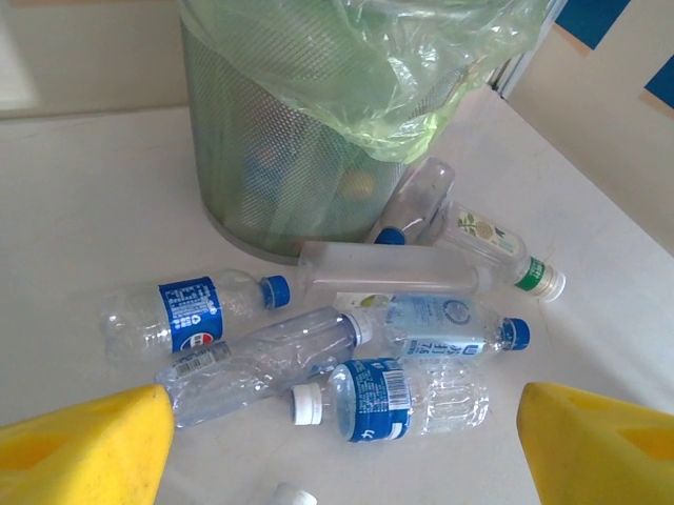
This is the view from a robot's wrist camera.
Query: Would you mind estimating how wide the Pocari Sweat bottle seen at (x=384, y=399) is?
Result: Around 6.1 centimetres
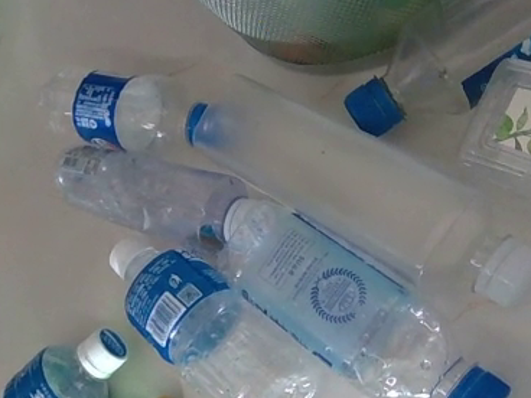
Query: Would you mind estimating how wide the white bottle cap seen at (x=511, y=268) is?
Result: Around 2.1 centimetres
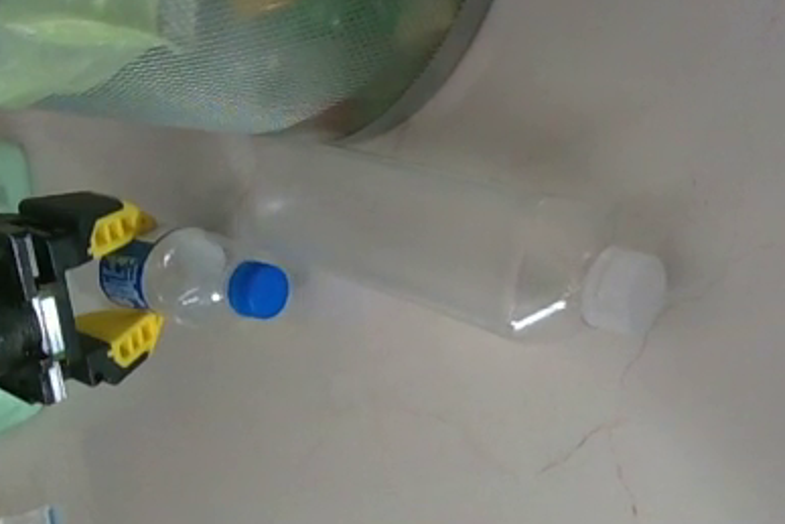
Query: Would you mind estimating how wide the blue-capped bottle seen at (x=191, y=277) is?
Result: Around 5.1 centimetres
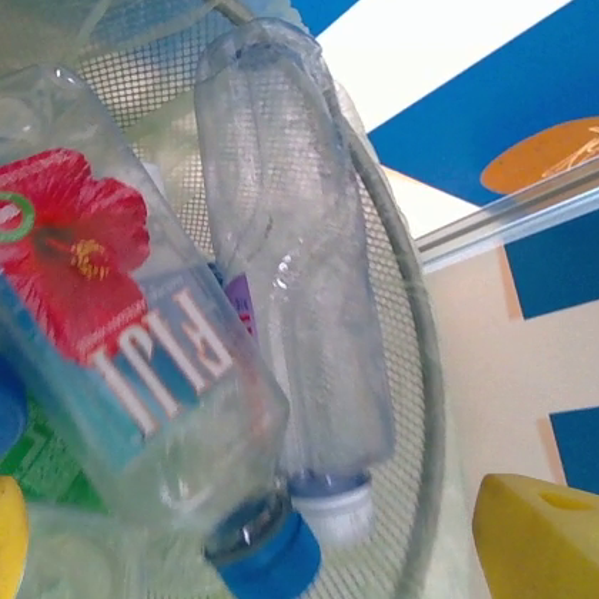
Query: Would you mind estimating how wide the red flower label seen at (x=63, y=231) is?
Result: Around 4.0 centimetres
